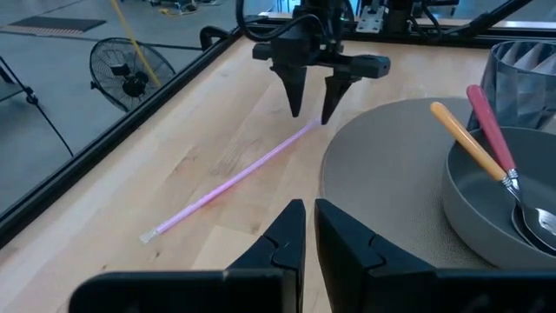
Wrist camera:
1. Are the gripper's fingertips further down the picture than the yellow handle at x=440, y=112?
Yes.
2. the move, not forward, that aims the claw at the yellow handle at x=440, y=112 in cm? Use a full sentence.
In the wrist camera view, aligning the jaws with the yellow handle at x=440, y=112 takes a move of 15.2 cm right and 0.3 cm up.
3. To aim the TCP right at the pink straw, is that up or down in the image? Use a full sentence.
In the wrist camera frame, the gripper points at the pink straw by going down.
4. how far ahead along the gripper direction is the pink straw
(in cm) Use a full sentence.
The pink straw lies ahead of the gripper tips, along the gripper axis, by 16.7 cm.
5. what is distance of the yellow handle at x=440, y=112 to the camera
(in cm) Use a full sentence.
Looking through the camera, the yellow handle at x=440, y=112 is about 28.5 cm away.
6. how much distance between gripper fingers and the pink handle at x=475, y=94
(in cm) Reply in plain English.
Straight-line range from the fingertips to the pink handle at x=475, y=94: 28.6 cm.
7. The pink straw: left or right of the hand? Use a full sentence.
For alignment with the pink straw, the direction of travel is left.
